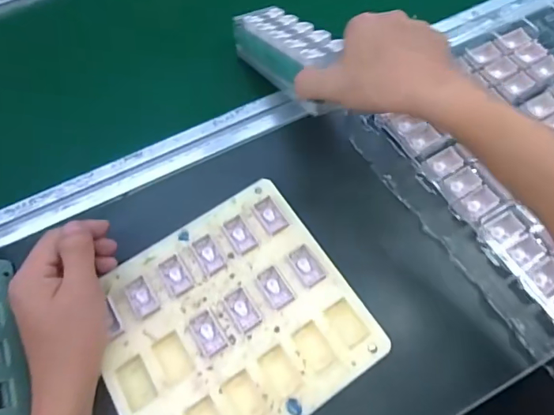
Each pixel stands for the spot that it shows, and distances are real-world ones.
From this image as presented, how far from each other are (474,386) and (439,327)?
0.050 metres

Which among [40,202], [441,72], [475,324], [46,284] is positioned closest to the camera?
[441,72]

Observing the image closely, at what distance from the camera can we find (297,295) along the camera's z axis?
38.3cm

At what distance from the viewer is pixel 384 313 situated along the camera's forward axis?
0.418 meters

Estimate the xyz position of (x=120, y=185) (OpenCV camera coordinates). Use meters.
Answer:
(-0.158, -0.024, 0.450)

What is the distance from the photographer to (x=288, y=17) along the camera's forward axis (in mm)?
465

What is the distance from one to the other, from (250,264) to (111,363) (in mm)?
132

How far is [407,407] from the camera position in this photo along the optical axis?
39.7 cm

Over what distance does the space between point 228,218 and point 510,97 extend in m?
0.317

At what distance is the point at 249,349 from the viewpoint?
36.7cm

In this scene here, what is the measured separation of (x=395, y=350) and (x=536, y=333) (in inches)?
4.46

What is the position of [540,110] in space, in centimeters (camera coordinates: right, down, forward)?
(26.7, -10.0, 45.8)

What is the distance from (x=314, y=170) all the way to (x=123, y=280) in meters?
0.209

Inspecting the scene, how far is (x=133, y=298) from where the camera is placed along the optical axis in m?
0.385

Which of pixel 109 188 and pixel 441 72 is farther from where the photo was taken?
pixel 109 188

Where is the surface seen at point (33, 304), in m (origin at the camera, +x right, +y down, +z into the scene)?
(-0.175, 0.068, 0.330)

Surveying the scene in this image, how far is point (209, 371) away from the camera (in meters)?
0.365

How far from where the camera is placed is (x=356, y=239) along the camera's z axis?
437mm

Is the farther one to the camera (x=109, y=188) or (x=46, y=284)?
(x=109, y=188)

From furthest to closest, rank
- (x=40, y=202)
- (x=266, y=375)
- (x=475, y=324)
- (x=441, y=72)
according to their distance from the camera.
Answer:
(x=40, y=202) → (x=475, y=324) → (x=266, y=375) → (x=441, y=72)

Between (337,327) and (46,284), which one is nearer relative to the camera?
(46,284)

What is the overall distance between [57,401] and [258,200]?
0.213 meters

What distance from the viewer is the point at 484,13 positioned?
1.722ft
